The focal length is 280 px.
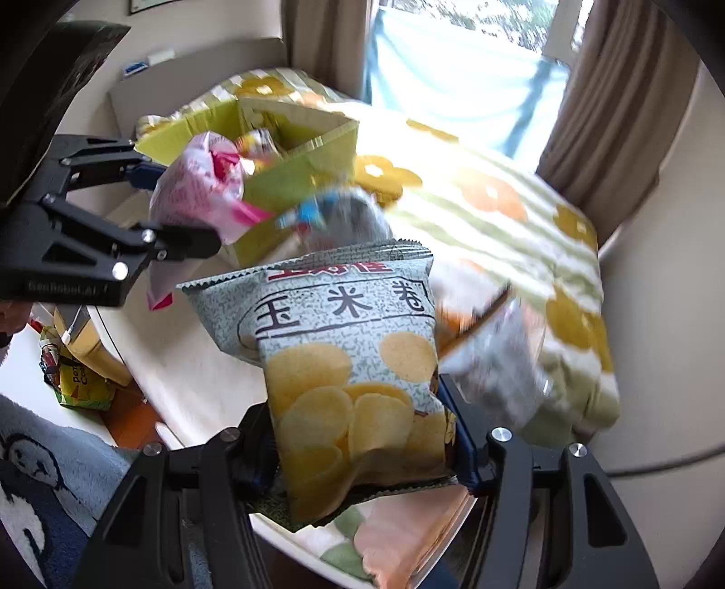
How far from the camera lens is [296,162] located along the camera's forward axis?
27.1 centimetres

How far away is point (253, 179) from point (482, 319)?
251mm

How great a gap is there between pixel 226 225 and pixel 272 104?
439mm

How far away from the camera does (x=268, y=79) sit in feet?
3.429

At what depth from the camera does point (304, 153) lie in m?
0.272

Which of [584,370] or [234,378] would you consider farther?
[584,370]

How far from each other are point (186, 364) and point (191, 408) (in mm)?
50

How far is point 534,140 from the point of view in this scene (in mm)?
1034

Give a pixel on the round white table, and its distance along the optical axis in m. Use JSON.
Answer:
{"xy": [181, 367], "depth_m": 0.248}

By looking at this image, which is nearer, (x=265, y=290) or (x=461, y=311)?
(x=265, y=290)

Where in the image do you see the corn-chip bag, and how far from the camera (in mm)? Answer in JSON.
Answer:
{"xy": [349, 363], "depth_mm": 74}

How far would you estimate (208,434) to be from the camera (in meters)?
0.217

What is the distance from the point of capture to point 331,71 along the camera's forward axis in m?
1.234

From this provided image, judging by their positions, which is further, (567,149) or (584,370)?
(567,149)

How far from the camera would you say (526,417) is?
0.618 ft

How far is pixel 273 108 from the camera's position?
0.395 metres

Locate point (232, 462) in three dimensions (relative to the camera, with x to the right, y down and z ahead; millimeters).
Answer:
(-37, 43, 63)

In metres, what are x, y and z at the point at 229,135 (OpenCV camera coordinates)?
(-0.275, -0.358, 0.444)

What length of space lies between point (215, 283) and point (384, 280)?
2.43 inches
